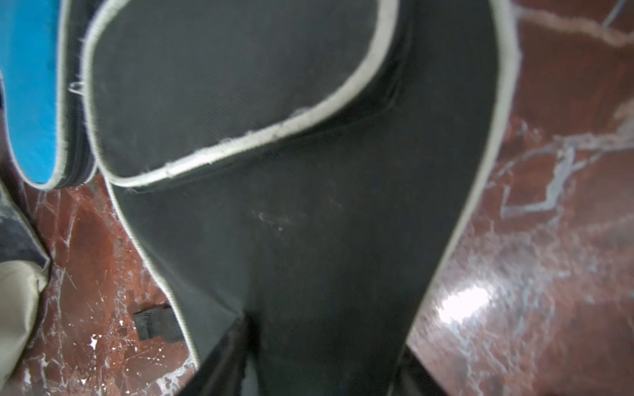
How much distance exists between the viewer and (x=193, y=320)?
4.96 inches

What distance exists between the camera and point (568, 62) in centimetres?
8.5

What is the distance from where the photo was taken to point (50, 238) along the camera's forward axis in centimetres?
22.0

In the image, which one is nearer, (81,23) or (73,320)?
(81,23)

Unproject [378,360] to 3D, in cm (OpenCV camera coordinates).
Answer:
(2.6, 5.7, 8.4)

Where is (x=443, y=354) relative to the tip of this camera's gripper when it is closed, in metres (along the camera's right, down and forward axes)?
(0.065, 0.021, 0.014)

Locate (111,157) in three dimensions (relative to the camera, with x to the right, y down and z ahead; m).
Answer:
(-0.092, -0.018, 0.103)

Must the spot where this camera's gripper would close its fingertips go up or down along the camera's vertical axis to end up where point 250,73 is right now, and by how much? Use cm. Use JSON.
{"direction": "up", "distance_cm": 8.8}

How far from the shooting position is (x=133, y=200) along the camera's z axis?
120 mm

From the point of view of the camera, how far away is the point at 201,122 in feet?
0.27

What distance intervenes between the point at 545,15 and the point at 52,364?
0.47 meters

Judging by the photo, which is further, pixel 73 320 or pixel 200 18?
pixel 73 320

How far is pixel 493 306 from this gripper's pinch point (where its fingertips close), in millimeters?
83

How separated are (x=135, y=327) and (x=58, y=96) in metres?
0.17

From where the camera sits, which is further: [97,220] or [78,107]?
[97,220]

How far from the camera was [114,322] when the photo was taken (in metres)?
0.20

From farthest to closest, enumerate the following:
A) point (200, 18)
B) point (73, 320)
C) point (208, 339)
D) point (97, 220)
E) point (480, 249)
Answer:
point (73, 320) > point (97, 220) > point (208, 339) > point (480, 249) > point (200, 18)

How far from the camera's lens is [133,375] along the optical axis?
7.71 inches

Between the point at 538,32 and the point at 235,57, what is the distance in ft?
0.38

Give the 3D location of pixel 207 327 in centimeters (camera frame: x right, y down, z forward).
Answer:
(-5.5, 6.5, 12.1)

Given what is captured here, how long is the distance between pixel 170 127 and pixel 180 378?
0.614 ft

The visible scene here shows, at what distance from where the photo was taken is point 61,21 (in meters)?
0.12

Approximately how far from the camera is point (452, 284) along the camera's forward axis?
0.10 m

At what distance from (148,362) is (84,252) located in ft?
0.36

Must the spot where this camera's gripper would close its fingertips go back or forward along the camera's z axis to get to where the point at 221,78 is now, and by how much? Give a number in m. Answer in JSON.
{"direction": "back", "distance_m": 0.019}

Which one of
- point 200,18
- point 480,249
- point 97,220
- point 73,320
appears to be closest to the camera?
point 200,18

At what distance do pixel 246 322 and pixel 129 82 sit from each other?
108mm
